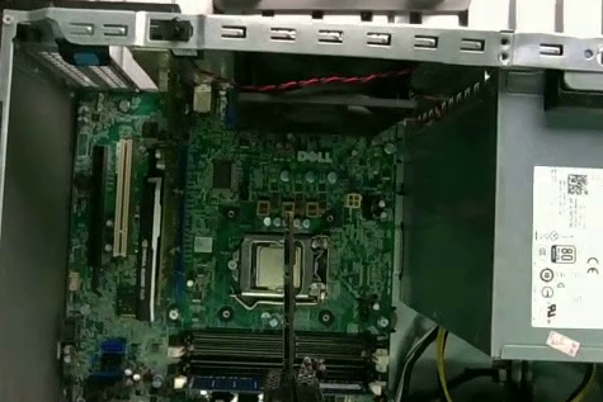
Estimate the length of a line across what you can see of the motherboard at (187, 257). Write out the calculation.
Physical size ≈ 24.5 cm
Edge pixels: (70, 251), (395, 269)
Size in pixels = √((395 - 70)² + (269 - 251)²) = 325 px
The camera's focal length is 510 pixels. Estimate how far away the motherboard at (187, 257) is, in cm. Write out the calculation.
Distance = focal length × physical size / size in pixels = 510 × 24.5 / 325 = 38.4 cm
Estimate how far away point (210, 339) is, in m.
0.374
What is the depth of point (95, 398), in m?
0.331
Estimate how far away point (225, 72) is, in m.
0.265
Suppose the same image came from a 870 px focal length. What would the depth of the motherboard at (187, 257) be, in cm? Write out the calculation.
Distance = focal length × physical size / size in pixels = 870 × 24.5 / 325 = 65.6 cm
